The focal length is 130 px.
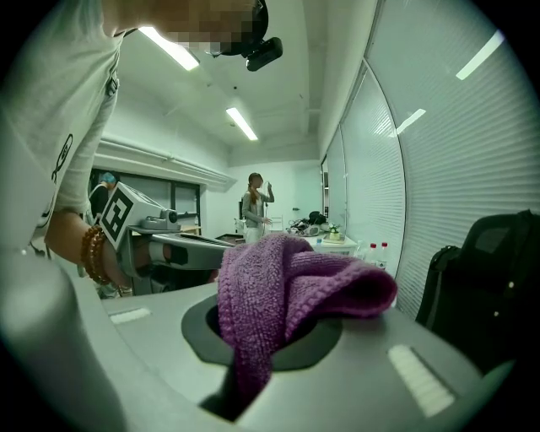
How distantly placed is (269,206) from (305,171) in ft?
5.067

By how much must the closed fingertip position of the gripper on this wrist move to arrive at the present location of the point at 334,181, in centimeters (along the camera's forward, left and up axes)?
(214.0, -131.1, 63.2)

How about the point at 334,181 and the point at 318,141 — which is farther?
the point at 318,141

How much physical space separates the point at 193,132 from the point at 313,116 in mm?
3217

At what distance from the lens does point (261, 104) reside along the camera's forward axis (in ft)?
7.962

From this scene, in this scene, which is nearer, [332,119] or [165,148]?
[332,119]

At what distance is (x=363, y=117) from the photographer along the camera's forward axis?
3.000ft

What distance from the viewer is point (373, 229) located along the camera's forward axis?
0.948 metres

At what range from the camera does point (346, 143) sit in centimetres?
150.0

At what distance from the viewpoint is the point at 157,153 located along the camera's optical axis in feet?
5.553

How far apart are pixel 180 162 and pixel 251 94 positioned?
205.7cm

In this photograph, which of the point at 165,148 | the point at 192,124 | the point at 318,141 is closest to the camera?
the point at 165,148

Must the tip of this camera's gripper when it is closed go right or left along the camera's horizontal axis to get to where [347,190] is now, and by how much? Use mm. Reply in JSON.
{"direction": "right", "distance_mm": 1148}

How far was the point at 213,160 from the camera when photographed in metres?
3.677

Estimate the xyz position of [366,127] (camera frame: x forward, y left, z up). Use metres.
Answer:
(0.903, -0.957, 0.806)

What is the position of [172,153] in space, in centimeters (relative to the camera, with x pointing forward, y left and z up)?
(195.6, 175.7, 108.7)

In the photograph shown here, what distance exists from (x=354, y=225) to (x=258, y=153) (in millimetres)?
3722

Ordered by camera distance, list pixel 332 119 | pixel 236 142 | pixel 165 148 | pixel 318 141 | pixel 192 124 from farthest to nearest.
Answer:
1. pixel 236 142
2. pixel 318 141
3. pixel 192 124
4. pixel 165 148
5. pixel 332 119

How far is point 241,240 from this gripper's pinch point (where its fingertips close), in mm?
4301

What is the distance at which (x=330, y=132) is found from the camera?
209.6 cm

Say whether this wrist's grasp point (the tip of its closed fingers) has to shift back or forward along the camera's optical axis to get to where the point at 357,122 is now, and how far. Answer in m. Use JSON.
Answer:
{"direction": "forward", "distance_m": 0.959}

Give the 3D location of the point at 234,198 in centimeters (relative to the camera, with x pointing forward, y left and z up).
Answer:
(440.3, 110.7, 46.8)

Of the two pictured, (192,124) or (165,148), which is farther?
(192,124)

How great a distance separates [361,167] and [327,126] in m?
1.687

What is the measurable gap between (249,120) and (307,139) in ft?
6.228

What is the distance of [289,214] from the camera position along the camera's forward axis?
3.902 meters

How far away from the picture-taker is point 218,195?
4257mm
